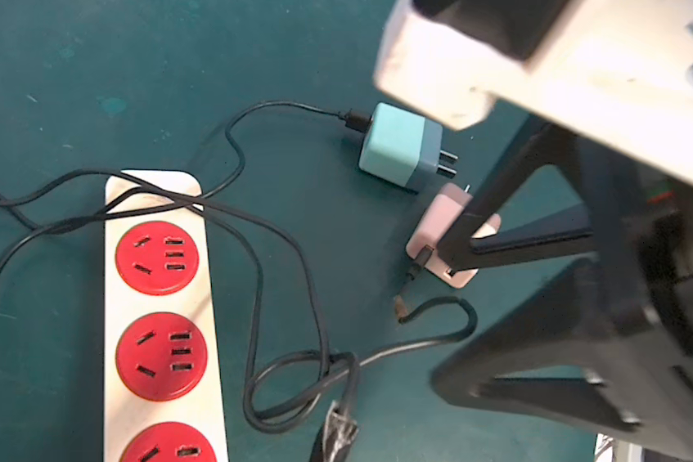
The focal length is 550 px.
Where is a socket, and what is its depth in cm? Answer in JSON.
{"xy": [159, 356], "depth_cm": 22.5}
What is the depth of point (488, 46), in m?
0.114
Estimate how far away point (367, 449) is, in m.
0.259
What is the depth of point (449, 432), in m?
0.276
